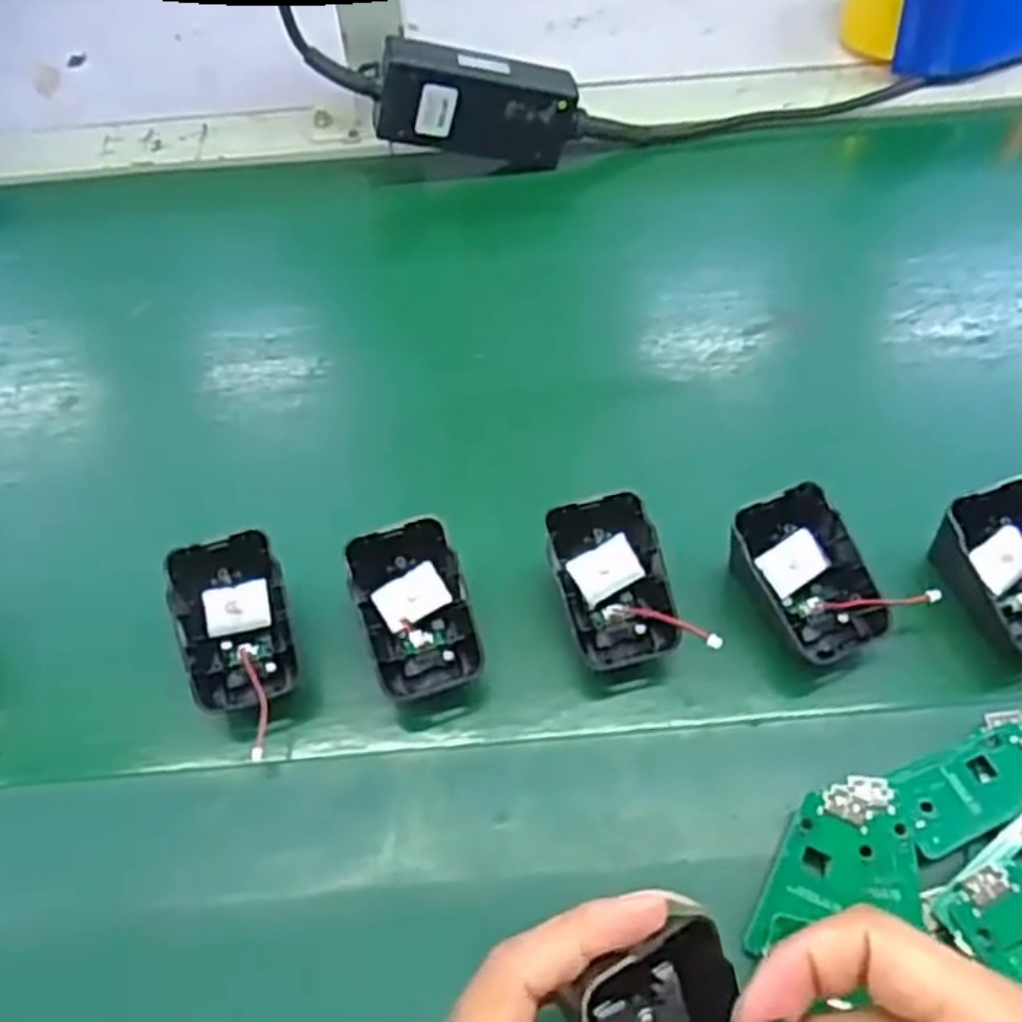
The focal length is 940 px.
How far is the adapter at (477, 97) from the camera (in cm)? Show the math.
Edge pixels: (380, 86), (575, 126)
Physical size ≈ 11.8 cm
Size in the image = √((575 - 380)² + (126 - 86)²) = 199 px
Depth = focal length × physical size / size in the image = 940 × 11.8 / 199 = 55.7 cm
